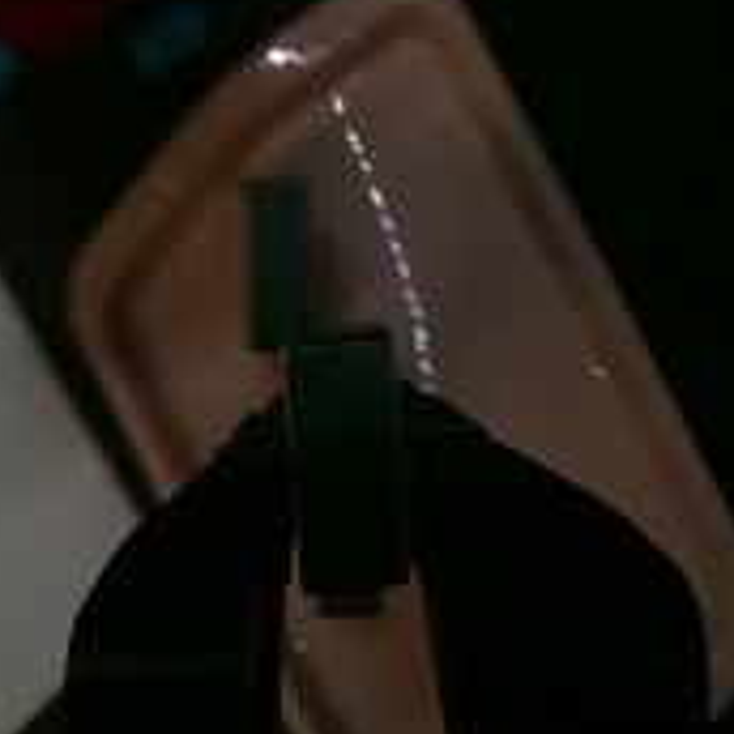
**Question:** For this image, determine the depth of the pink tray at pixel <484, 270>. Measure in centimeters. Tell me briefly.
**Answer:** Maybe 21.7 cm.

**Question:** Depth to the spot at pixel <650, 480>, please. Measure in centimeters. Tell me briefly.
**Answer:** 22.4 cm, roughly.

**Question:** Please report the distance between the lens and the spot at pixel <317, 288>. Measure in centimeters. Tell me briefly.
**Answer:** About 21.2 cm from the camera.

**Question:** Now find how far the pink tray at pixel <484, 270> is from the spot at pixel <650, 480>. Measure in centimeters. Tell me briefly.
**Answer:** Straight line: 7.4 cm.

